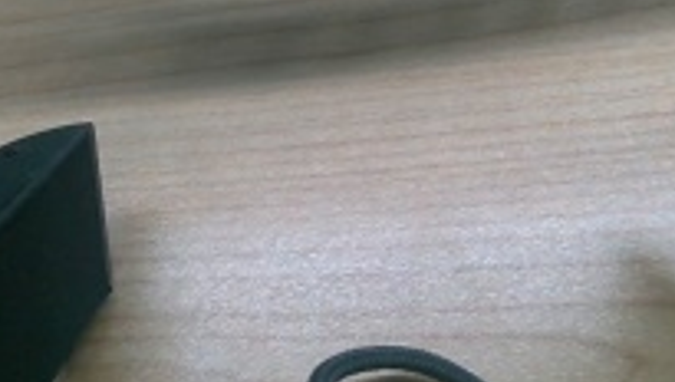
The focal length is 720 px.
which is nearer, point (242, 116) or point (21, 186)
point (21, 186)
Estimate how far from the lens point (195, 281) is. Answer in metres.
Point (195, 281) sits about 0.107 metres away.
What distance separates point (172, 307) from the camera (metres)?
Point (172, 307) sits about 0.105 metres away.
